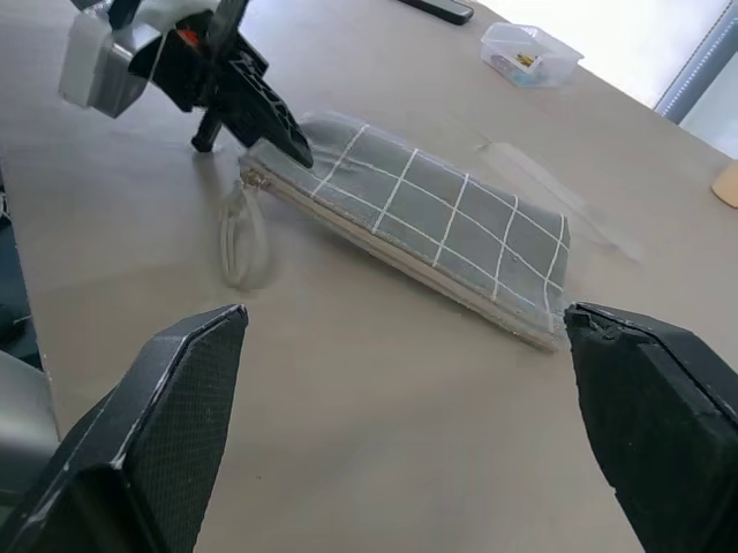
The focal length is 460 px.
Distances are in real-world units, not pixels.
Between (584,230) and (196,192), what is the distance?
1.047 feet

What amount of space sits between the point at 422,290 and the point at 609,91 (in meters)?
0.679

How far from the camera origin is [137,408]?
2.41 inches

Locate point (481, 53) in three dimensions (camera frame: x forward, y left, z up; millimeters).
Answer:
(681, -178, 335)

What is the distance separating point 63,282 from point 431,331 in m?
0.198

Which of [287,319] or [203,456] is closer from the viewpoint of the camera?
[203,456]

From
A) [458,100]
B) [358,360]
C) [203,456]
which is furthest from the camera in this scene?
[458,100]

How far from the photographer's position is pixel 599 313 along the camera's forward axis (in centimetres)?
9.1

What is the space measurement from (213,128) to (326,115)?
81mm

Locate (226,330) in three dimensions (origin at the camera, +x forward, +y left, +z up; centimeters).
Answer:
(9.1, 2.7, -1.1)

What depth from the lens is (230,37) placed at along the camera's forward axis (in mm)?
257

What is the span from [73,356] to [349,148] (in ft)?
0.682

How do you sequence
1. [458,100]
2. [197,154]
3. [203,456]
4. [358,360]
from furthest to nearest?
[458,100]
[197,154]
[358,360]
[203,456]

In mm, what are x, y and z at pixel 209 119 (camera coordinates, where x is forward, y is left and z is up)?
(305, 103, 106)

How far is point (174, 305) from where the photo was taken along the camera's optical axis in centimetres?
23.5

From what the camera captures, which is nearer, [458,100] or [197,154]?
[197,154]

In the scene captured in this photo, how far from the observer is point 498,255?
0.990 feet

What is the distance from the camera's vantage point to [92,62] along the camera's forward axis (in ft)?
0.701

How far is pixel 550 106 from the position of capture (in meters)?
0.620

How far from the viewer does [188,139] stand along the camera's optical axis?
0.341 m

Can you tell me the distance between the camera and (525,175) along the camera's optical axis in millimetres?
446

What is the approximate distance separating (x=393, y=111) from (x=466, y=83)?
17.8cm
